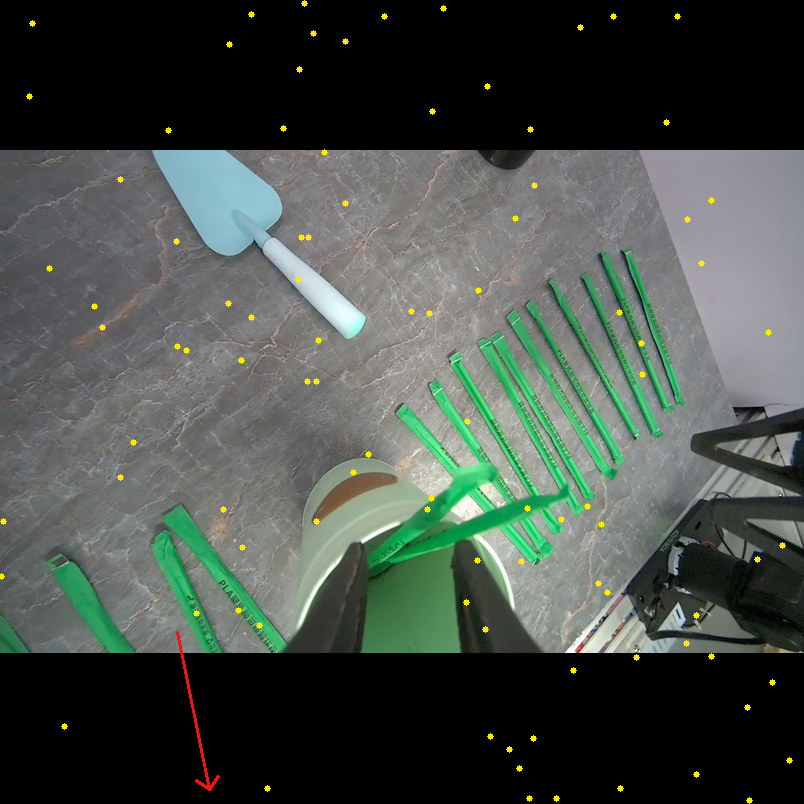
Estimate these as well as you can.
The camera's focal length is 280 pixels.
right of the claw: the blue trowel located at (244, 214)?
nope

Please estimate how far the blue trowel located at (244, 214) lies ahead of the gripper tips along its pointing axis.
about 22.0 centimeters

